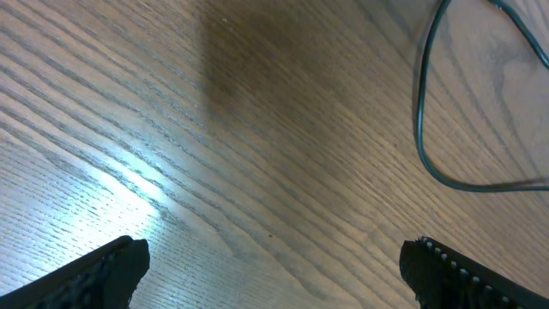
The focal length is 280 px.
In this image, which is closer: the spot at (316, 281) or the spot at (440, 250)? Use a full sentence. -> When the spot at (316, 281) and the spot at (440, 250) are compared by distance to the camera, the closer is the spot at (440, 250).
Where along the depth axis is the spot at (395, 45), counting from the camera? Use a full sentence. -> From the lens, the spot at (395, 45) is about 20.3 centimeters away.
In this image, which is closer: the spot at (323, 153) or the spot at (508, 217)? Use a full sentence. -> Between the spot at (323, 153) and the spot at (508, 217), the one closer to the camera is the spot at (323, 153).
